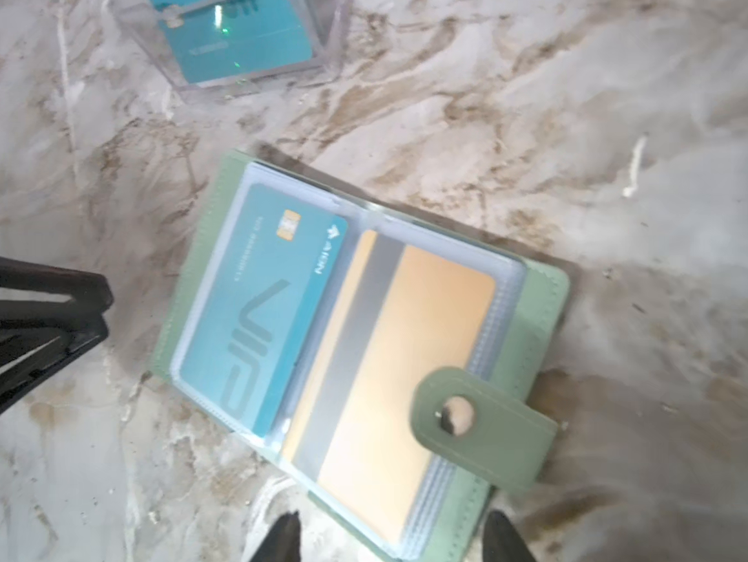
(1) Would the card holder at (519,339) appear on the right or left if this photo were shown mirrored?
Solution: left
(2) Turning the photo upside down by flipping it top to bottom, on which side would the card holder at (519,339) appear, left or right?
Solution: right
